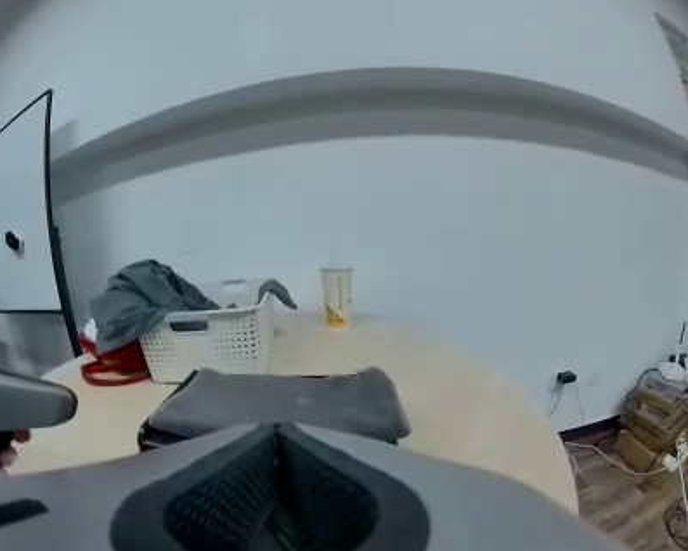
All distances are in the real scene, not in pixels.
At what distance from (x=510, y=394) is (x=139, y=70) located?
1.369 metres

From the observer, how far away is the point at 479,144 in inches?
33.73

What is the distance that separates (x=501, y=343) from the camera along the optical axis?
963mm

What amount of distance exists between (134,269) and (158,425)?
314mm

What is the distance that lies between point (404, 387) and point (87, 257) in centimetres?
140.6

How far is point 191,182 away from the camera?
0.842 metres

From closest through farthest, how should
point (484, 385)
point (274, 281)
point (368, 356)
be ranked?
point (484, 385), point (368, 356), point (274, 281)

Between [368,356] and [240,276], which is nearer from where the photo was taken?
[368,356]

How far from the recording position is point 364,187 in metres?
0.868

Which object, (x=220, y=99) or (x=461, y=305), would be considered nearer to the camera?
(x=220, y=99)

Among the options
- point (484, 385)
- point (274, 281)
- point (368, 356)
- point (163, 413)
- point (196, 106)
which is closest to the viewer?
point (163, 413)

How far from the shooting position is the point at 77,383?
13.01 inches

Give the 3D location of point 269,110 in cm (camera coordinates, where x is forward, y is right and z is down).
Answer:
(81.6, -23.2, -58.5)

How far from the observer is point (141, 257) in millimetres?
878

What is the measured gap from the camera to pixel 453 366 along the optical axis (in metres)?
0.483

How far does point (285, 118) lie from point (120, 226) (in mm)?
817

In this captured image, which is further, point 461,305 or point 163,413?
point 461,305

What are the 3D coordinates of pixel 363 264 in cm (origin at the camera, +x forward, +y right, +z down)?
(90.5, 6.5, -3.8)

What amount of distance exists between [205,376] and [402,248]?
29.64 inches

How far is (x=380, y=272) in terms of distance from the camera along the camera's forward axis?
0.911 meters

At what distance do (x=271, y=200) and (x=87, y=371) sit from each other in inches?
29.35

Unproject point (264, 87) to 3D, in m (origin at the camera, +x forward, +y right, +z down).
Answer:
(0.692, -0.213, -0.584)

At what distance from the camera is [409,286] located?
0.921 meters
